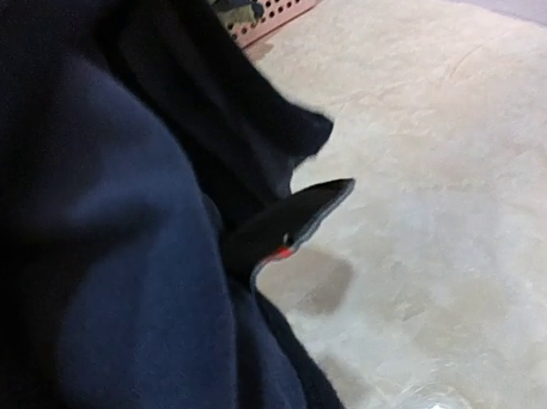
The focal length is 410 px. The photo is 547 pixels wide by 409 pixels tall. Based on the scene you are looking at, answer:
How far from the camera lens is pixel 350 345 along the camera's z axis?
21.5 centimetres

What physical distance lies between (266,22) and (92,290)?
0.491m

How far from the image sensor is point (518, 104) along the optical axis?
0.957 ft

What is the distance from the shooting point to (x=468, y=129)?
0.291m

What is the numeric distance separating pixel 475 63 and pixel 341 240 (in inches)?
9.09

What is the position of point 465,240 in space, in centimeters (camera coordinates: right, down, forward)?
(11.8, 2.2, 23.3)

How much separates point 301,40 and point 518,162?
30.2cm

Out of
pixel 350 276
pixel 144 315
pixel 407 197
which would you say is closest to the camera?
pixel 144 315

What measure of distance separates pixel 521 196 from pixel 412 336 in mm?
123

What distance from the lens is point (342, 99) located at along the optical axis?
0.360 metres

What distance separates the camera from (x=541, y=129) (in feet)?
0.879

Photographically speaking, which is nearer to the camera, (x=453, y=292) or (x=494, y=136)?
(x=453, y=292)

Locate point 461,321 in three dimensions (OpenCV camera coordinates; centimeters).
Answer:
(10.4, 6.3, 20.3)

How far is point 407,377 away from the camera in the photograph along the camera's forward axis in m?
0.193

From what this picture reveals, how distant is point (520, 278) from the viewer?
0.205m

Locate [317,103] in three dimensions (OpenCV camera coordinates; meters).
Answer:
(0.041, -0.093, 0.369)

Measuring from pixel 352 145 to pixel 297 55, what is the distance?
17.6 cm

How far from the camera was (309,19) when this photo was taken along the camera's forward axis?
0.497 metres

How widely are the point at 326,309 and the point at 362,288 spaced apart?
25 mm

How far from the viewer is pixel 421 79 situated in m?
0.347

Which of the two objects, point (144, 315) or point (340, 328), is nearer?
point (144, 315)

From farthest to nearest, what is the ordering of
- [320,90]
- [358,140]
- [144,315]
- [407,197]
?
[320,90] > [358,140] > [407,197] > [144,315]

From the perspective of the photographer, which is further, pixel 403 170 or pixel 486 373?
pixel 403 170
